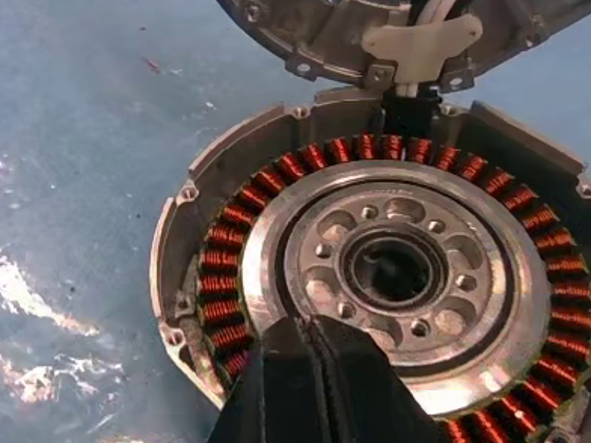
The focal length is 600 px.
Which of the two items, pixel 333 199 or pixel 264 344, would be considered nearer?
pixel 264 344

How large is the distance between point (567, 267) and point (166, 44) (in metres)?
0.154

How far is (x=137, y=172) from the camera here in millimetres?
181

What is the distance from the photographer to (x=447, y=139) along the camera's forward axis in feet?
0.501

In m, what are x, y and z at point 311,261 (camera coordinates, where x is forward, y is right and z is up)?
(0.126, 0.003, -0.008)

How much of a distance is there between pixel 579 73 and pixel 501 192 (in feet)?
0.309

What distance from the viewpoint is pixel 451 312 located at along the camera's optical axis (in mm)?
124

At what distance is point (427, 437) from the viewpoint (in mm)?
69

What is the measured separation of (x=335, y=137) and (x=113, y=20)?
12.0 centimetres

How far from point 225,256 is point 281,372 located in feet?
0.180

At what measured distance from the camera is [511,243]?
13.1 cm

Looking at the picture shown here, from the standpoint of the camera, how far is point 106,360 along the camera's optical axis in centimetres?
14.3

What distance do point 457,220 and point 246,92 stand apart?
0.320 feet

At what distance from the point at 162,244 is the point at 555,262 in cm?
8.3

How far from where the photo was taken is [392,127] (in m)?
0.152

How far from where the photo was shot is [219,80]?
0.207 m

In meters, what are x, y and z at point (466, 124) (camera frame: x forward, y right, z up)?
(0.149, 0.040, 0.023)

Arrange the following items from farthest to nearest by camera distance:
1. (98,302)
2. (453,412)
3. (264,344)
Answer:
(98,302) → (453,412) → (264,344)

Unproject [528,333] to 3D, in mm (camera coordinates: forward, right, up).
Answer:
(119, 45, -22)

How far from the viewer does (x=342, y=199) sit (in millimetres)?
136

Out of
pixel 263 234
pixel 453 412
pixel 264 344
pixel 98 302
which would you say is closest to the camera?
pixel 264 344

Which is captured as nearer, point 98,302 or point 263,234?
point 263,234

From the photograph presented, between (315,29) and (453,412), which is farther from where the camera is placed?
(315,29)
